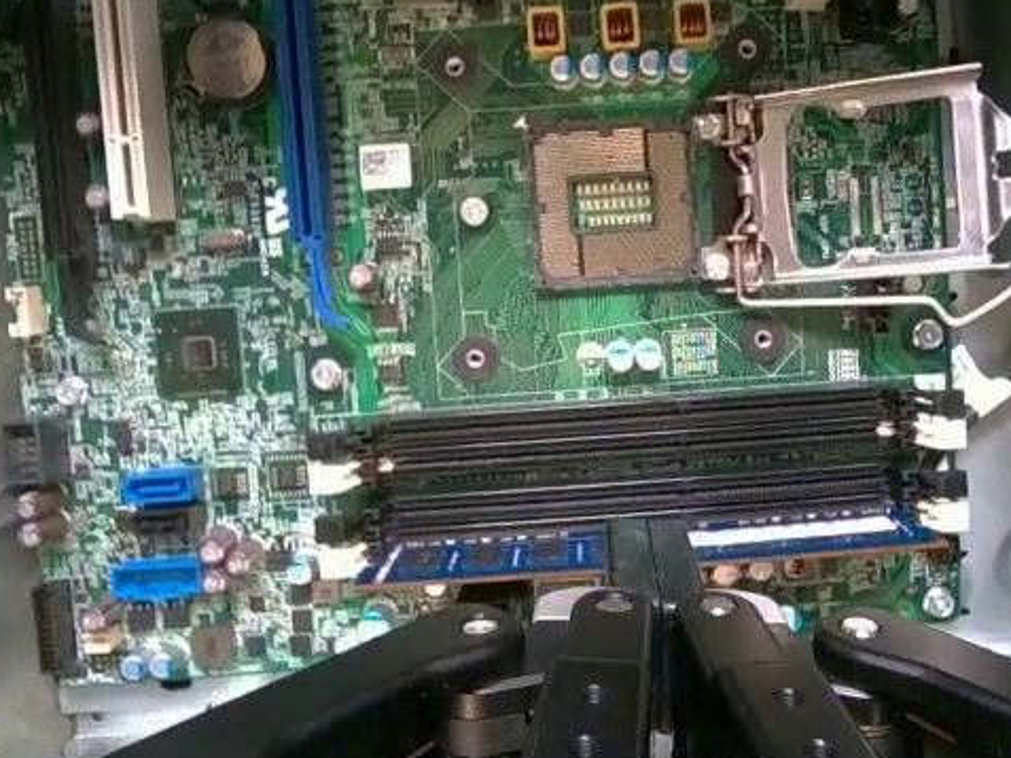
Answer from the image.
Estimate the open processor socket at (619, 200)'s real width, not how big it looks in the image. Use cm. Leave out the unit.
3.9

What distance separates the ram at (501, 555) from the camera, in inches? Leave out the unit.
7.9

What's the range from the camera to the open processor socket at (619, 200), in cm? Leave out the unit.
21.4

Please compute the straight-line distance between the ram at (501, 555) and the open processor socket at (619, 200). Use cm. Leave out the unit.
9.3

